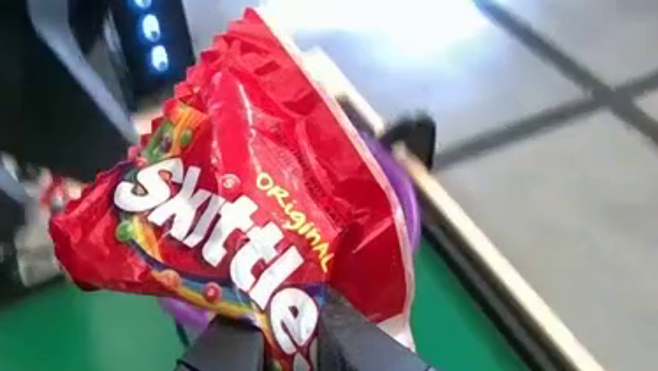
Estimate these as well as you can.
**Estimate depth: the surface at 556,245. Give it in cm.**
150.1

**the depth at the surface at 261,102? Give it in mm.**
107

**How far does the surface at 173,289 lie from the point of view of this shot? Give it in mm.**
90

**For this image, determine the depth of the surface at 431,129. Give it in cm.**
55.5

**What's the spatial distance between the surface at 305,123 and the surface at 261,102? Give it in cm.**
0.9

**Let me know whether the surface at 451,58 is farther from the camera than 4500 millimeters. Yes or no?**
No

